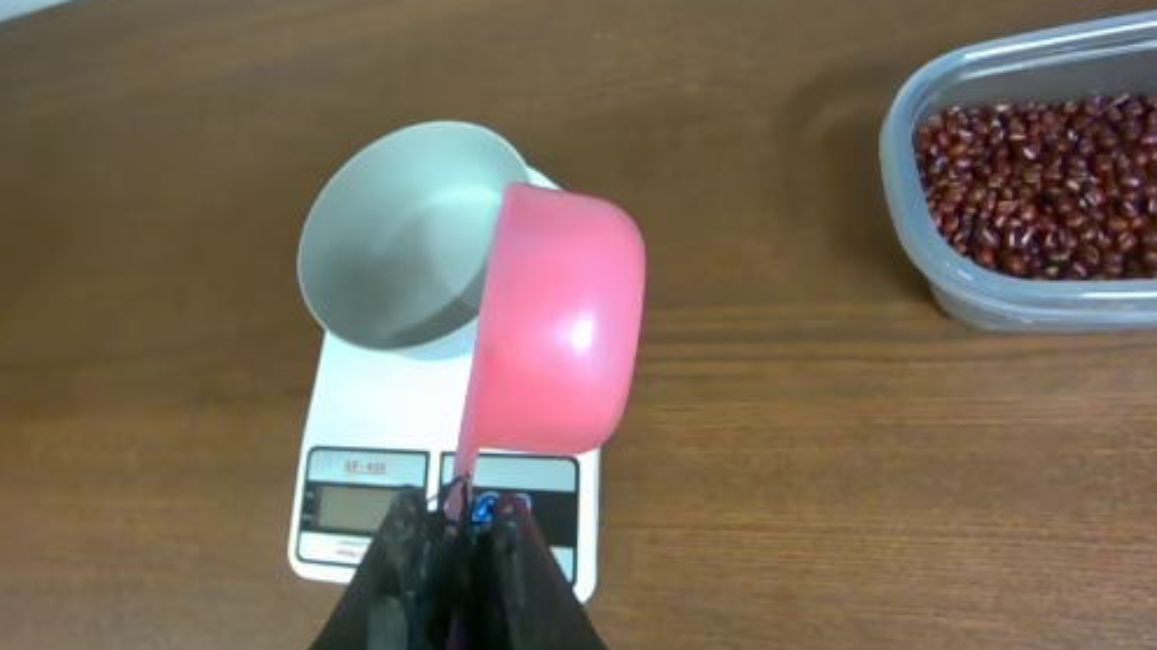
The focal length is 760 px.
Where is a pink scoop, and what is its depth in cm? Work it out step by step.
Pixel: (564, 323)
Edges: (539, 452), (580, 194)
Apparent size = √((580 - 539)² + (452 - 194)²) = 261 px
Physical size ≈ 3.9 cm
Depth = focal length × physical size / apparent size = 760 × 3.9 / 261 = 11.4 cm
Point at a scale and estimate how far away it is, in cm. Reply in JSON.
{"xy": [344, 501], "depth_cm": 37.6}
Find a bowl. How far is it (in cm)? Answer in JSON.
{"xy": [398, 237], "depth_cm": 40.9}
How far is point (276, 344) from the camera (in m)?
0.461
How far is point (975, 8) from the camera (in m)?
0.398
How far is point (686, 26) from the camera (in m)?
0.462
